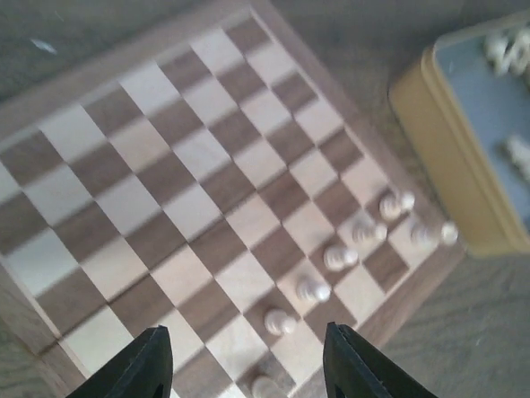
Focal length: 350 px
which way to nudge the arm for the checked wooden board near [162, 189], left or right Left, I think.
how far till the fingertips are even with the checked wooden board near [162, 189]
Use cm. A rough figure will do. 15 centimeters from the fingertips.
